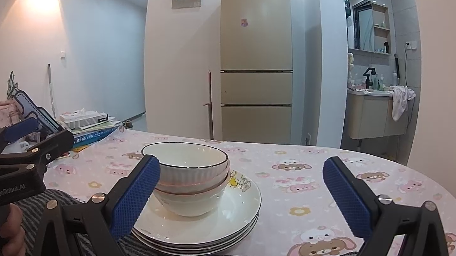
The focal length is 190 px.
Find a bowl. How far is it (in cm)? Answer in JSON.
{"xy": [190, 168], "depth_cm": 19.2}
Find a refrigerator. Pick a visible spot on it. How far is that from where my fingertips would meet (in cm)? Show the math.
Where the fingertips would meet: at (241, 154), depth ≈ 12.9 cm
Refrigerator: at (255, 26), depth ≈ 131.3 cm
Forward = object depth - fingertip depth = 131.3 - 12.9 = 118.4 cm
Right of the fingertips ≈ 11.2 cm
Down from the fingertips ≈ -57.1 cm
Total distance = sqrt(forward^2 + right^2 + down^2) = sqrt(118.4^2 + 11.2^2 + (-57.1)^2) = 131.9 cm
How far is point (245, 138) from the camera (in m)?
1.43
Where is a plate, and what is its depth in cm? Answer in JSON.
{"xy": [240, 204], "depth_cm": 27.0}
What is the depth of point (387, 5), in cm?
164.7
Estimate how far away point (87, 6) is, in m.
1.96
